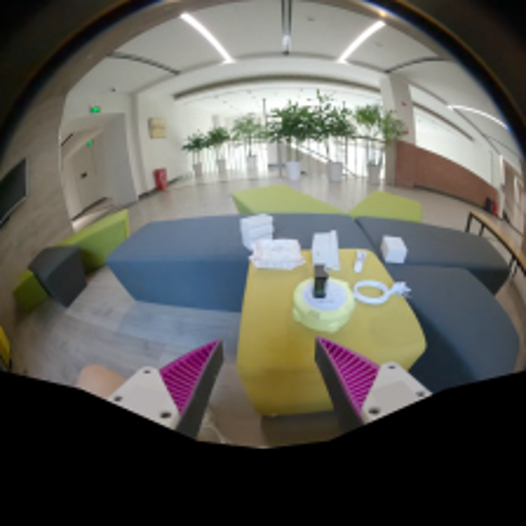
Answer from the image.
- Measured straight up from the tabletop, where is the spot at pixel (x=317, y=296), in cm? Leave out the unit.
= 5.7
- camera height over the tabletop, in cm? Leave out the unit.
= 35.4
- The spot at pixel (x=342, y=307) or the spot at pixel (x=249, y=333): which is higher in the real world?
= spot at pixel (x=342, y=307)
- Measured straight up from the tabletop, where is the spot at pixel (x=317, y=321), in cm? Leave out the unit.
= 3.0
